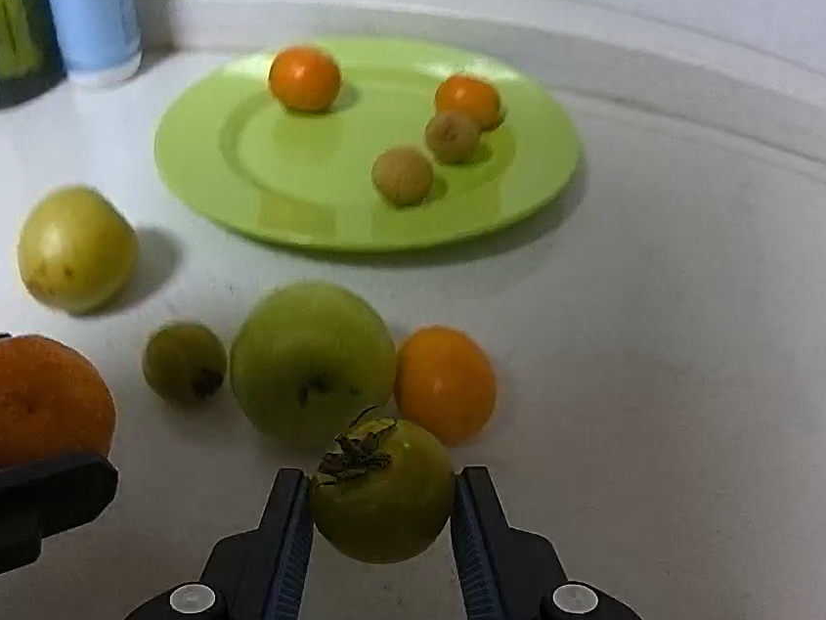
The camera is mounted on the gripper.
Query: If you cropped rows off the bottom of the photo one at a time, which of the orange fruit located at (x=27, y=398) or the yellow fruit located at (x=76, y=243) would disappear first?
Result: the orange fruit
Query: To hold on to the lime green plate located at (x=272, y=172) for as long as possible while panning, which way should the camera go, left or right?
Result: left
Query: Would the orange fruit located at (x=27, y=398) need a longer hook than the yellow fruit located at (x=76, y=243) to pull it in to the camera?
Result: no
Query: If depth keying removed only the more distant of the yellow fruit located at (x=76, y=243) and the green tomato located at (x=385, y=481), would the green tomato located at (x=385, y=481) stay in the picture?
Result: yes
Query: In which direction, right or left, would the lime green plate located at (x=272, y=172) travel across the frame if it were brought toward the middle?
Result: right
